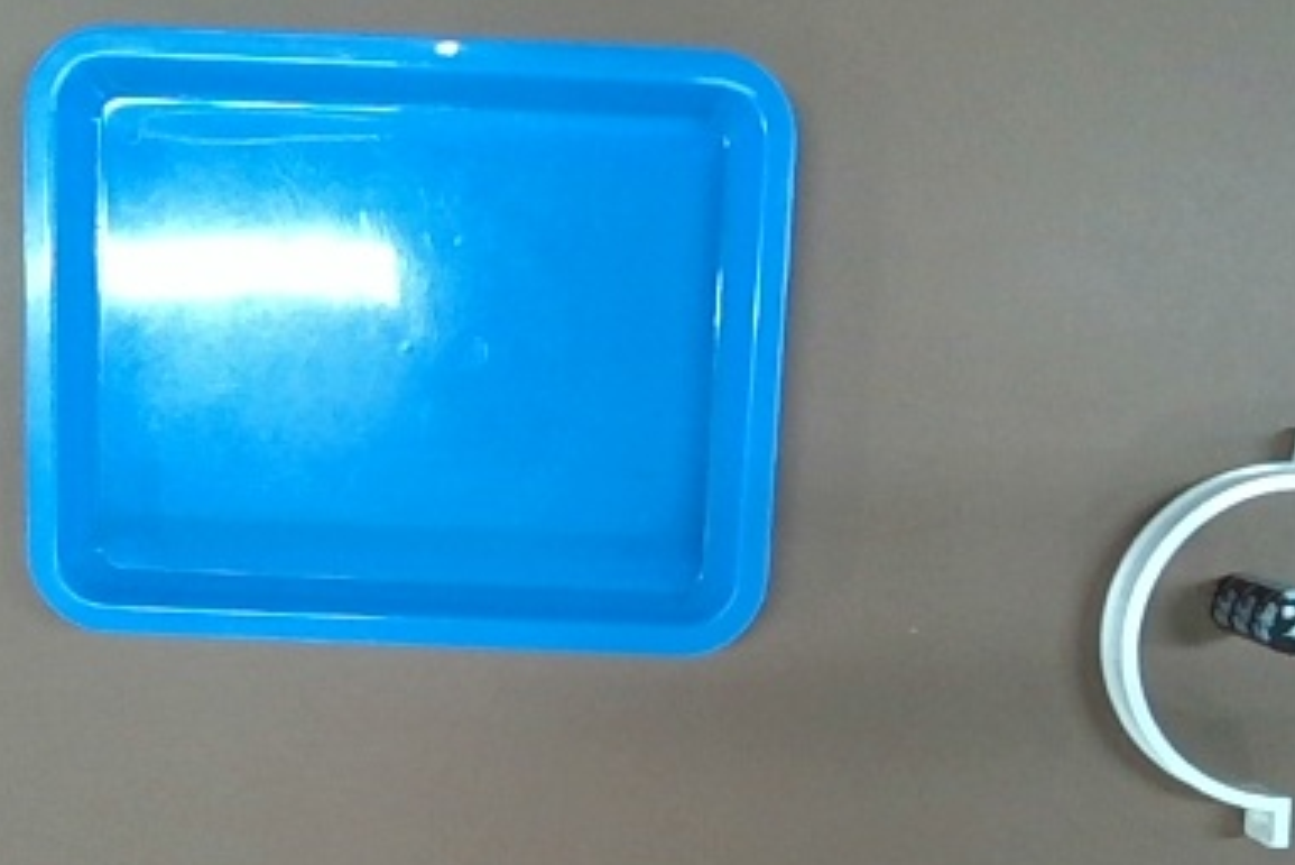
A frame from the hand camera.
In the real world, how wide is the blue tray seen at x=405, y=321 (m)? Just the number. 0.331
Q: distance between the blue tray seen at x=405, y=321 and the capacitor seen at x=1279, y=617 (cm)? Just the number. 41.1
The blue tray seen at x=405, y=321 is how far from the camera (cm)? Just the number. 59.8
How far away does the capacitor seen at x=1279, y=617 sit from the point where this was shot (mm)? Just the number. 571
